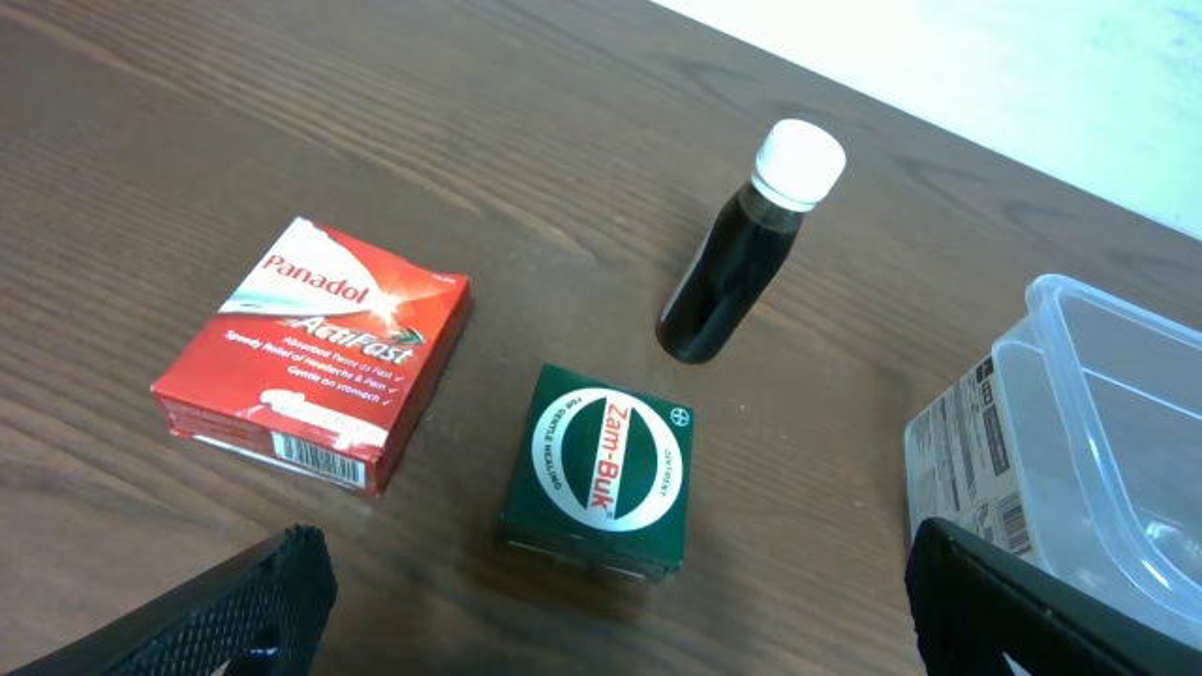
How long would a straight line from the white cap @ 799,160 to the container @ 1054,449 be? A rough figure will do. 14 centimetres
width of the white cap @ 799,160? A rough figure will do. 3 centimetres
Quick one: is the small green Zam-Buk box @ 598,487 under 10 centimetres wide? yes
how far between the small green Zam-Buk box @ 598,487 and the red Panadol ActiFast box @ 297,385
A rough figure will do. 10 centimetres
